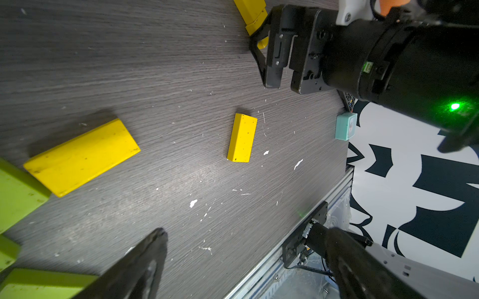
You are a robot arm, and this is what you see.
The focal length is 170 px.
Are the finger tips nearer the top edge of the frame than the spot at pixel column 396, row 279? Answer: yes
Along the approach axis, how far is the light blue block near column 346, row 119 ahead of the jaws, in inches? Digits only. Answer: 13.5
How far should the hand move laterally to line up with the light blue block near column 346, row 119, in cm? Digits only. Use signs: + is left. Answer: -26.2
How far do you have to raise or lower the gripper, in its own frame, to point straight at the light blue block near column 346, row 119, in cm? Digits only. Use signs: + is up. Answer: -5.3
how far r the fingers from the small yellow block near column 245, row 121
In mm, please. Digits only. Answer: 152
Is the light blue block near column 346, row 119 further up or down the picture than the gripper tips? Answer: up
